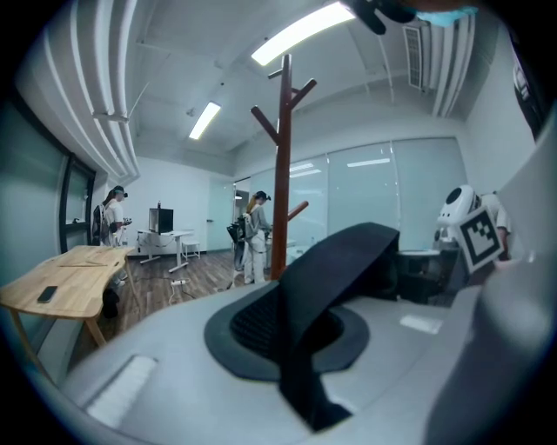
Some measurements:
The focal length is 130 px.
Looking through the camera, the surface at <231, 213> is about 4.412 m away.
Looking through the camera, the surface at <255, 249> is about 2.076 m away.
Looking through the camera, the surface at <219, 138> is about 3.390 m away.
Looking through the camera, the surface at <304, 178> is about 2.672 m away.
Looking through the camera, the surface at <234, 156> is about 4.426 m away.
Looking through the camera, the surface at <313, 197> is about 2.511 m away.
